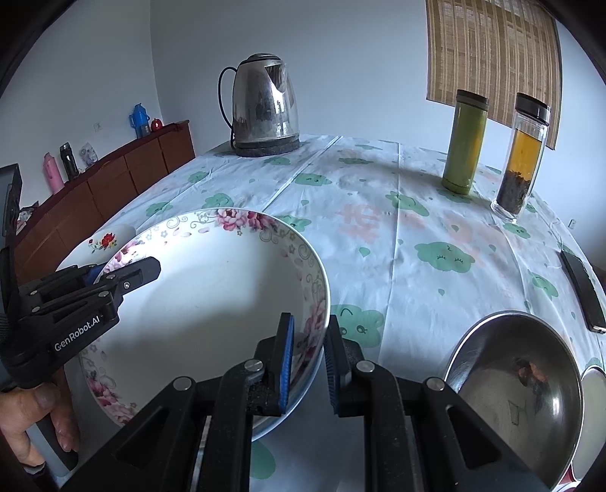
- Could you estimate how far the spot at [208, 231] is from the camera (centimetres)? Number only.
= 18.2
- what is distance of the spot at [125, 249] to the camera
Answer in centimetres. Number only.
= 14.7
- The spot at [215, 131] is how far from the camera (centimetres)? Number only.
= 183.1
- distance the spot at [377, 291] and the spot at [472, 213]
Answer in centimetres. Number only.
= 23.5
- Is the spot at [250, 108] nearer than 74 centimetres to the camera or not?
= Yes.
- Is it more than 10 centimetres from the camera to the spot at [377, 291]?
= Yes.
